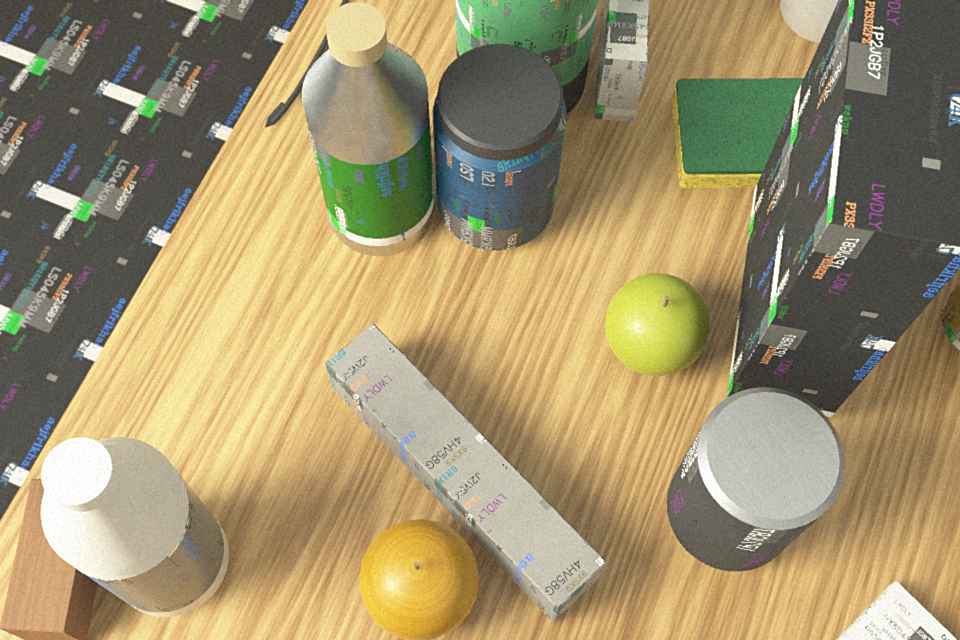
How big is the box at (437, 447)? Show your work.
Physical span ~ 19.2 cm
Edges: (342, 349), (581, 593)
Apparent span = sqrt((581 - 342)**2 + (593 - 349)**2) = 342 px
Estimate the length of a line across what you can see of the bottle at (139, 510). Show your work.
Physical span ~ 6.5 cm
Edges: (93, 579), (171, 465)
Apparent span = sqrt((171 - 93)**2 + (579 - 465)**2) = 138 px
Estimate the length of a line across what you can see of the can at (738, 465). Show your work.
Physical span ~ 6.9 cm
Edges: (701, 428), (803, 530)
Apparent span = sqrt((803 - 701)**2 + (530 - 428)**2) = 144 px
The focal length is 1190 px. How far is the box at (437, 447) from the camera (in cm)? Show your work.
Distance from the camera = focal length * physical span / apparent span = 1190 * 19.2 / 342 = 66.8 cm
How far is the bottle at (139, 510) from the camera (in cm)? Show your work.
Distance from the camera = focal length * physical span / apparent span = 1190 * 6.5 / 138 = 56.1 cm
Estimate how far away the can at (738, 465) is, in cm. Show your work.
Distance from the camera = focal length * physical span / apparent span = 1190 * 6.9 / 144 = 57.0 cm
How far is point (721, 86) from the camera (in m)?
0.783
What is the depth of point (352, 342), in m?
0.688
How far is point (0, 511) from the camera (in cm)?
152.1
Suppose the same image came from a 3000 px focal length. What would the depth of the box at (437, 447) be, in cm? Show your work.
Distance from the camera = focal length * physical span / apparent span = 3000 * 19.2 / 342 = 168.4 cm
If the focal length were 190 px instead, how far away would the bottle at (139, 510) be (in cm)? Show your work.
Distance from the camera = focal length * physical span / apparent span = 190 * 6.5 / 138 = 8.9 cm
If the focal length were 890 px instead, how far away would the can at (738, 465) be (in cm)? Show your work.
Distance from the camera = focal length * physical span / apparent span = 890 * 6.9 / 144 = 42.6 cm
